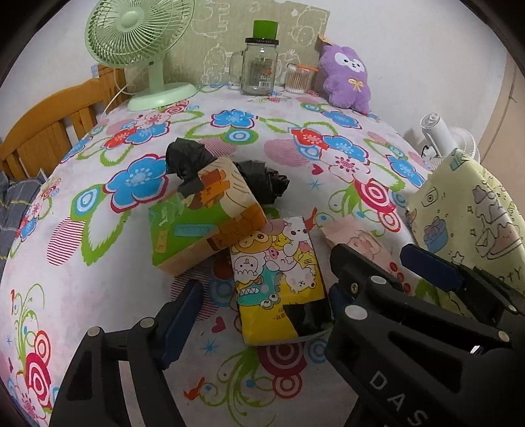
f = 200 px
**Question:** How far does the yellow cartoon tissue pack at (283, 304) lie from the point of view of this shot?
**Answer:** Roughly 3.7 in from the viewpoint.

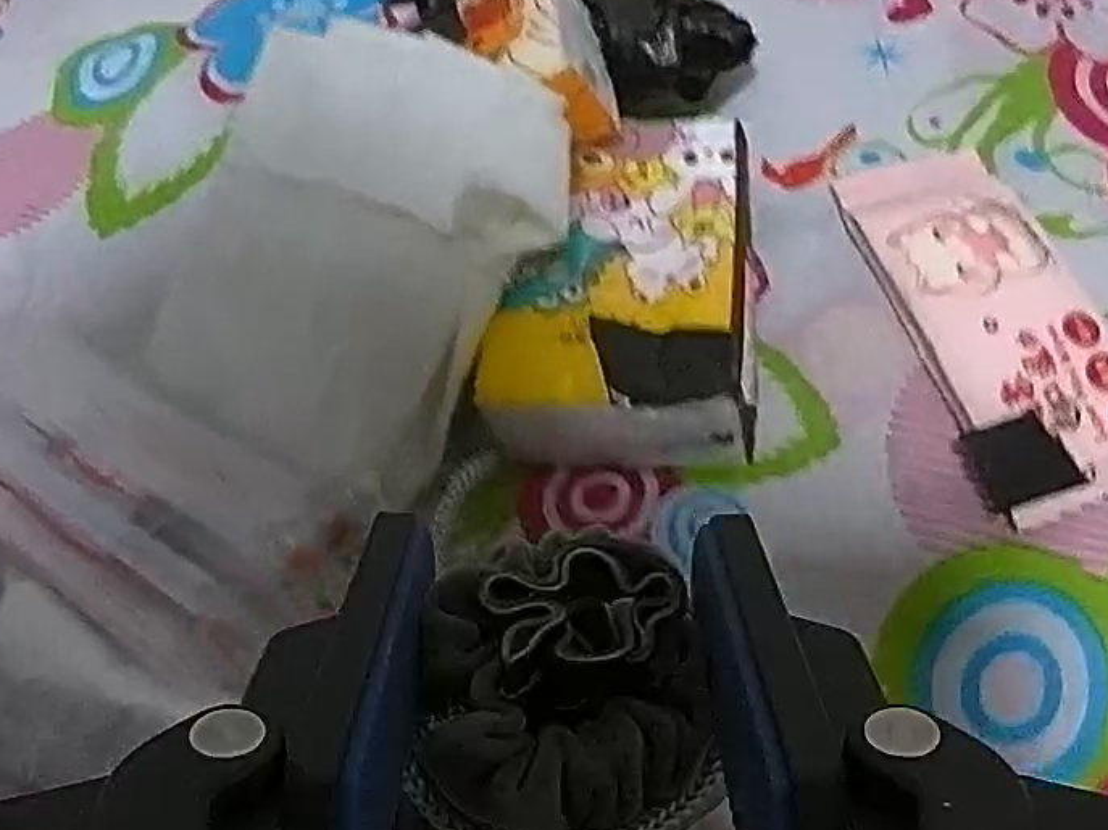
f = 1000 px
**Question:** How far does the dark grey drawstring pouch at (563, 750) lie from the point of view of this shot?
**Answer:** Roughly 3.7 in from the viewpoint.

